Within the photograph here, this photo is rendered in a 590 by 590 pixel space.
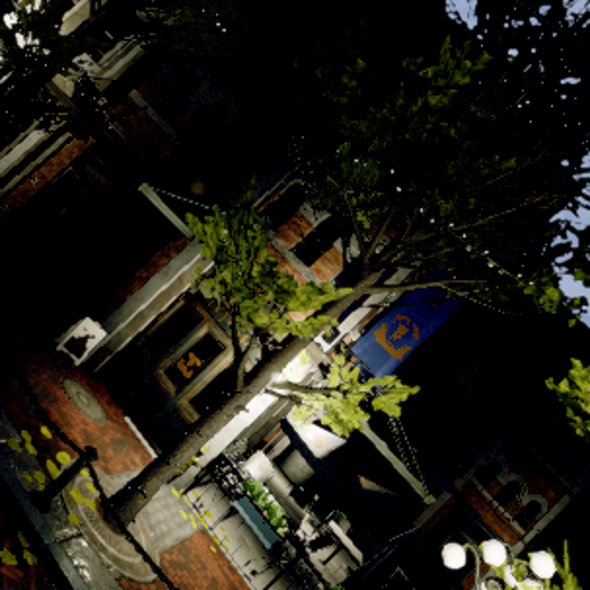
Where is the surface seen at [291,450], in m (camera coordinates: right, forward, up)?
(-0.26, 22.66, -5.30)

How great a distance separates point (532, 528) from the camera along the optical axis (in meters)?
24.7

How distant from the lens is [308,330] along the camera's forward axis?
7.41 meters

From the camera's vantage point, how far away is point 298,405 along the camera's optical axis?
9.50 metres

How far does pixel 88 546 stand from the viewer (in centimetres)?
720

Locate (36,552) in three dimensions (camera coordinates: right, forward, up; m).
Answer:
(-2.66, 6.47, -2.56)

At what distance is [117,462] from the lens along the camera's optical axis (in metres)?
9.79

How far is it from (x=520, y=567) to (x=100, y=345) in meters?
8.01

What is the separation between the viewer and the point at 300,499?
15474mm

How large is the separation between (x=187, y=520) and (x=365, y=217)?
5709 mm

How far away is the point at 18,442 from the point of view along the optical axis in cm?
748

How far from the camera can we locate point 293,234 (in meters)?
11.9

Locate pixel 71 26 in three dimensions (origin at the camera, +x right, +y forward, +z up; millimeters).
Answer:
(-5020, 12991, 6019)

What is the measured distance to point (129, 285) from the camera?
12106 mm
